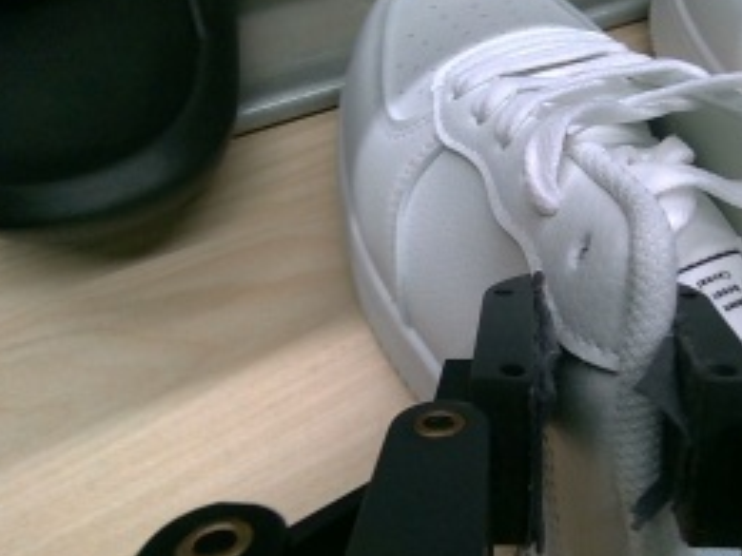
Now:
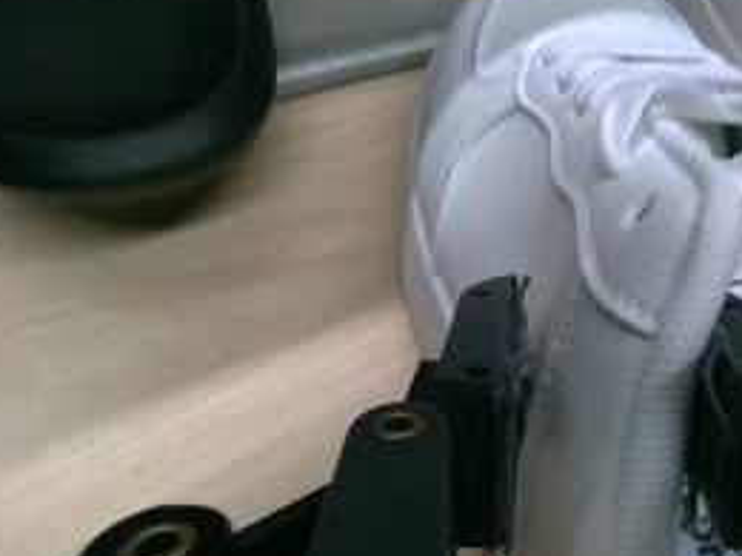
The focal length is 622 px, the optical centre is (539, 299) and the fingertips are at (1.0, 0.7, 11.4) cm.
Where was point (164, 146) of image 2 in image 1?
[115, 184]
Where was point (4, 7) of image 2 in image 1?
out of view
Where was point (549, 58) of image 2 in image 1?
[458, 89]
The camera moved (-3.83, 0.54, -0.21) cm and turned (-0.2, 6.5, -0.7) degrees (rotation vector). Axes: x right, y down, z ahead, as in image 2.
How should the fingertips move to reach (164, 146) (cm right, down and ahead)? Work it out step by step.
Same point in image 1: (115, 184)
Lens distortion: small
Corrected for the turn = (115, 184) rotated by (0.2, -6.5, 0.7) degrees = (4, 165)
Shift in x = 4 − 164 = -160 px
Pixels from centre = 4 − 539 = -535 px
Depth = (focal length × move right − pixels from centre × move ahead) ÷ shift = (622 × (-3.83) − (-535) × (-0.21)) ÷ (-160) = (-2382.26 − 112.35) ÷ (-160) = -2494.61 ÷ (-160) = 15.6 cm
Right of the camera = (x − centre x) × depth ÷ focal length = (164 − 539) × 15.6 ÷ 622 = -9.4 cm
Down from the camera = (y − centre y) × depth ÷ focal length = (146 − 299) × 15.6 ÷ 622 = -3.8 cm
From the fingertips = (right, down, depth) − fingertips = (-9.4, -3.8, 15.6) − (1.0, 0.7, 11.4) = (-10.4, -4.5, 4.2) cm
If I closed now, would that point be between the fingertips? no
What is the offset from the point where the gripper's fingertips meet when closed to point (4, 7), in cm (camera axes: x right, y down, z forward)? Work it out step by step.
Same point in image 1: out of view, so can't triangulate
Estimated depth ≈ 17.2 cm
Right of the camera ≈ -14.9 cm
Down from the camera ≈ -8.2 cm
From the fingertips = (right, down, depth) − fingertips = (-14.9, -8.2, 17.2) − (1.0, 0.7, 11.4) = (-15.9, -8.9, 5.8) cm
If I closed now, would that point be between the fingertips? no
